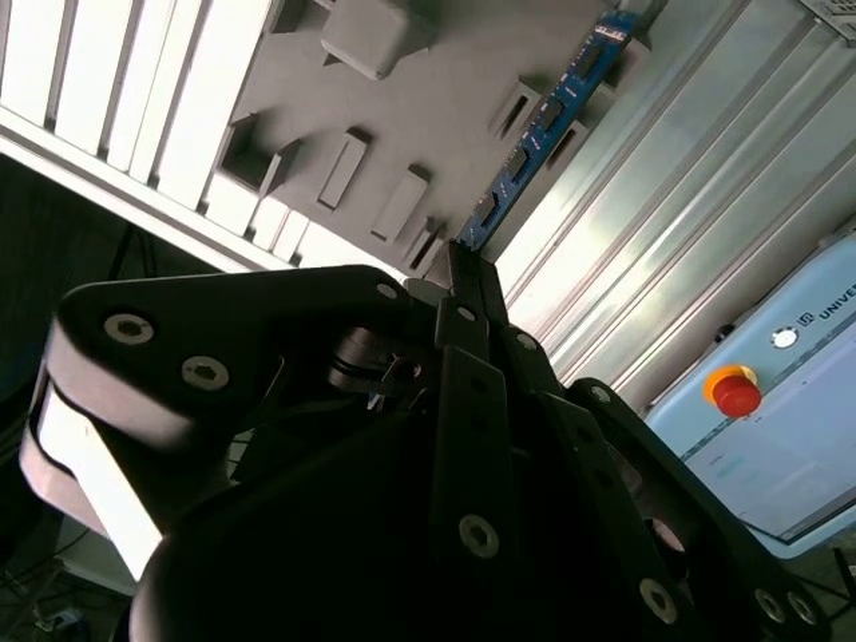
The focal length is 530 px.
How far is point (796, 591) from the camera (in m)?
0.09
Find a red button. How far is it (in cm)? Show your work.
Location: (736, 393)
Edges: (721, 411), (751, 382)
Size in the image = √((751 - 721)² + (411 - 382)²) = 42 px
Actual size ≈ 2.8 cm
Distance from the camera = focal length · actual size / size in the image = 530 · 2.8 / 42 = 35.3 cm
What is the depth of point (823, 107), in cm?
32.2
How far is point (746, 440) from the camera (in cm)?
41.3
